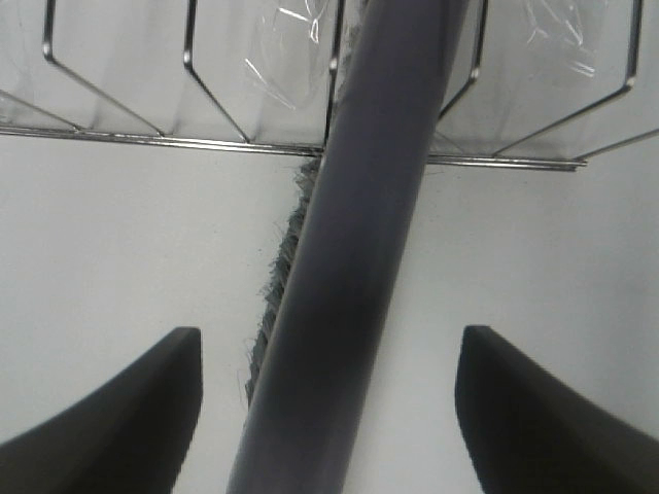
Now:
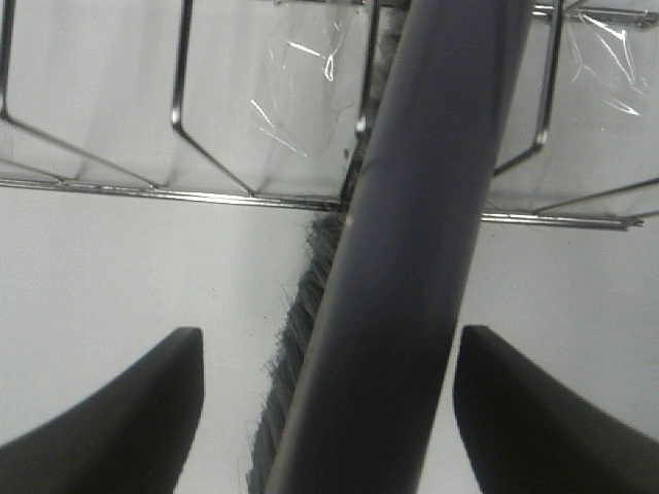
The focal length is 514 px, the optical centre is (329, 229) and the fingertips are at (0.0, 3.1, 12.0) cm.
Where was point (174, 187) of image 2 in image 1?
[178, 135]
